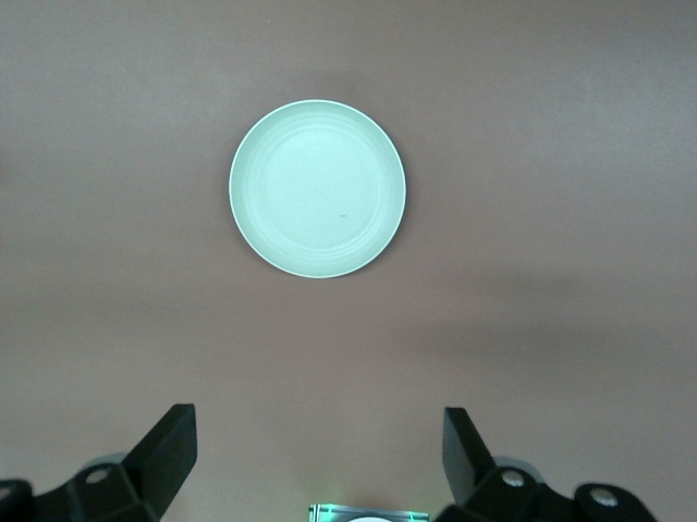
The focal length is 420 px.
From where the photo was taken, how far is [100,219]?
0.58m

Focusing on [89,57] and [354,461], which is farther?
[354,461]

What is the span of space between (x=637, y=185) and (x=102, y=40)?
0.71 meters

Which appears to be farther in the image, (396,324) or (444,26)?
(396,324)

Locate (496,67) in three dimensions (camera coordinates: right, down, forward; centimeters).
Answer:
(18.0, -24.3, 52.1)

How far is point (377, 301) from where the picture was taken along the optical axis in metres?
0.59

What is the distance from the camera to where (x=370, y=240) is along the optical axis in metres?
0.56

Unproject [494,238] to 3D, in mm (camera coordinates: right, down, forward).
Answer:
(194, -32, 568)

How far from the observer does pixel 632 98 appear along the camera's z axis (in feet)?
1.72

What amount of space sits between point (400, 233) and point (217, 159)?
0.26 meters

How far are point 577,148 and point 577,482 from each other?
0.50 metres

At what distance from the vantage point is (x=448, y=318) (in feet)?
1.95

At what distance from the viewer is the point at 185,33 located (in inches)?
20.62

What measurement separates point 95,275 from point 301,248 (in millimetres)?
302

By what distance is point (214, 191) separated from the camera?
567 mm

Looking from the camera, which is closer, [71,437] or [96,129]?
[96,129]

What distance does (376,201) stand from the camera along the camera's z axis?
1.821 ft

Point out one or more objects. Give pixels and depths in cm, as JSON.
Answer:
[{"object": "empty green plate", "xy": [318, 187], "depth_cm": 55.6}]
